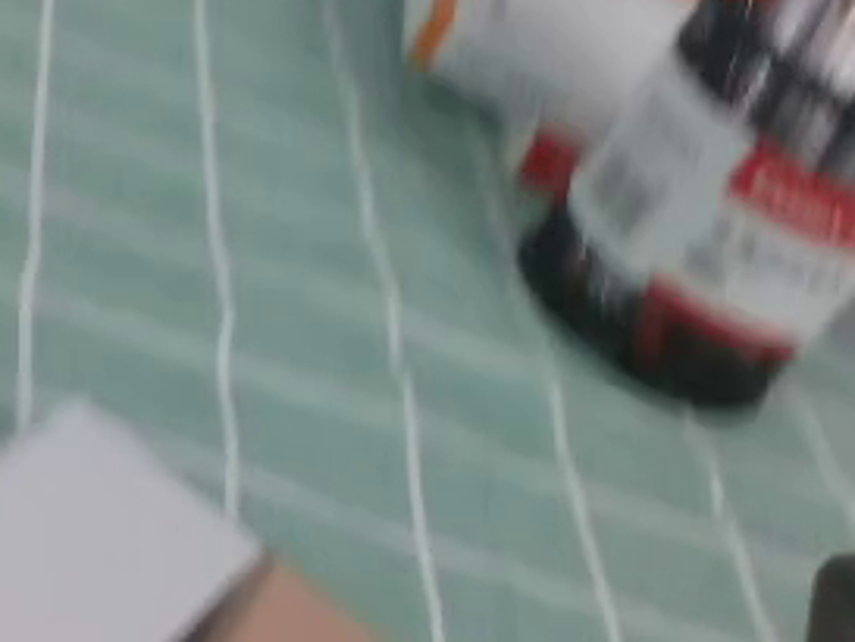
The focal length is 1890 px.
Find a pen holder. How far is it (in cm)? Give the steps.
Location: (743, 192)
Opposite edges: (634, 378), (835, 91)
Size in pixels = sqrt((835 - 634)**2 + (378 - 91)**2) = 350 px
Physical size ~ 9.4 cm
Distance = focal length * physical size / size in pixels = 1890 * 9.4 / 350 = 50.8 cm
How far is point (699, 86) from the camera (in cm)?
49.4
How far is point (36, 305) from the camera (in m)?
0.42
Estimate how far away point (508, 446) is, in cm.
46.7
